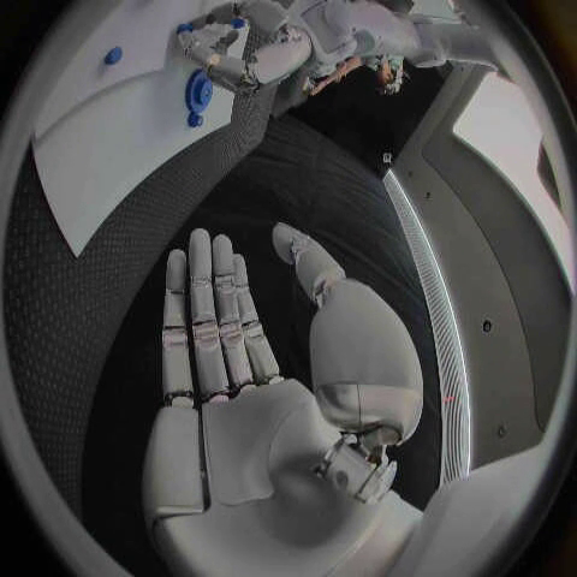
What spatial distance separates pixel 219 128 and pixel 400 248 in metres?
1.91

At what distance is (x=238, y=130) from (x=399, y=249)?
5.848ft

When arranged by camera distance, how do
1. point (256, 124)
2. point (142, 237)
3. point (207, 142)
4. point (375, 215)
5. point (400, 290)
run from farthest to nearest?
point (375, 215) → point (400, 290) → point (256, 124) → point (207, 142) → point (142, 237)

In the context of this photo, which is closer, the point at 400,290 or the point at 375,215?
the point at 400,290

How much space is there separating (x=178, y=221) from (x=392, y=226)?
215.1 centimetres

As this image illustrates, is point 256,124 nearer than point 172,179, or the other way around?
point 172,179

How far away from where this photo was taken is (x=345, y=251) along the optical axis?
1.06 m

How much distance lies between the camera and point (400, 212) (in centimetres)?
192.9

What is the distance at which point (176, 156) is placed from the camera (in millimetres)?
202

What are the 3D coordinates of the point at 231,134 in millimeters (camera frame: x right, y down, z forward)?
(-147, -344, 357)

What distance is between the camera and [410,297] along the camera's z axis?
117.3 cm

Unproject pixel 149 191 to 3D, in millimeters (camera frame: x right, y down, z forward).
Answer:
(-207, -118, 179)

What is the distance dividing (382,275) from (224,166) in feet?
3.97

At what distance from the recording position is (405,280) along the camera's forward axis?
125.5 cm

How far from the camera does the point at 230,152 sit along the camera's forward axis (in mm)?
406

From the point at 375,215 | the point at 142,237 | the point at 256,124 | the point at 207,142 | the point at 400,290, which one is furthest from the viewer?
the point at 375,215

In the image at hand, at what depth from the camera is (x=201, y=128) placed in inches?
8.85

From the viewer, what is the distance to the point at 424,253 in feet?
4.45

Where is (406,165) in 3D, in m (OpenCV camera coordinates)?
(2.052, -1.631, 1.914)

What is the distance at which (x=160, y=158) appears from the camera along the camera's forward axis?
16.7 centimetres

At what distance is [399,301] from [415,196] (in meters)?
1.54

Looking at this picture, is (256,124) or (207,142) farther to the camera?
(256,124)

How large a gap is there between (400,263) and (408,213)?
963mm
